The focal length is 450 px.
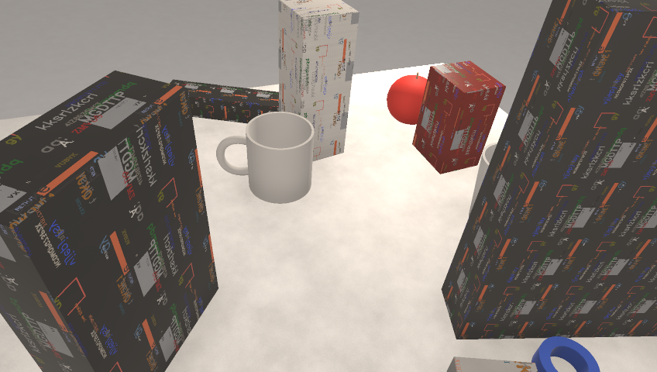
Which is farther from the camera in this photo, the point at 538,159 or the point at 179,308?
the point at 179,308

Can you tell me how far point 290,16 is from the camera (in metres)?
0.502

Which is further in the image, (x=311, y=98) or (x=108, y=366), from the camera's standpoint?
(x=311, y=98)

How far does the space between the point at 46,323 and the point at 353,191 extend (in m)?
0.378

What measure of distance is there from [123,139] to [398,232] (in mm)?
345

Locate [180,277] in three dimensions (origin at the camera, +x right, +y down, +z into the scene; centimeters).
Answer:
(-12.0, 7.4, 36.1)

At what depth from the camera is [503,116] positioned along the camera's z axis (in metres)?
0.743

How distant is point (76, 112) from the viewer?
26.8 cm

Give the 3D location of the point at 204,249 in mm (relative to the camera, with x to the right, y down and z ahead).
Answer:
(-109, 56, 393)

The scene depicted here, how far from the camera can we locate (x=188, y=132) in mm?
316

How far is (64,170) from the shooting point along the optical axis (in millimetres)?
228

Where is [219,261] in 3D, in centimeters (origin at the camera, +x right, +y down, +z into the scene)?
(-11.6, 8.0, 47.3)

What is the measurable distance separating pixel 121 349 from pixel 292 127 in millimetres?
332

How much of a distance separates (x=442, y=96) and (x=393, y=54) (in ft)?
6.818

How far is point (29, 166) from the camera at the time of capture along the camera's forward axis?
229mm

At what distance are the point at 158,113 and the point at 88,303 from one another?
12.0 centimetres

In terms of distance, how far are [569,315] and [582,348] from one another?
0.100 feet

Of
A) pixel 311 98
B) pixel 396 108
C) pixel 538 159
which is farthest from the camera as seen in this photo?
pixel 396 108

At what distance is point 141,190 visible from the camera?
0.281 m

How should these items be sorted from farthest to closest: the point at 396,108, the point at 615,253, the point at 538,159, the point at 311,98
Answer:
1. the point at 396,108
2. the point at 311,98
3. the point at 615,253
4. the point at 538,159

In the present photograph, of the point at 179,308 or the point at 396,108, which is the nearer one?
the point at 179,308

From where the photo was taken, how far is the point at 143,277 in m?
0.310

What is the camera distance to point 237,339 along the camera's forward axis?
40.8 cm
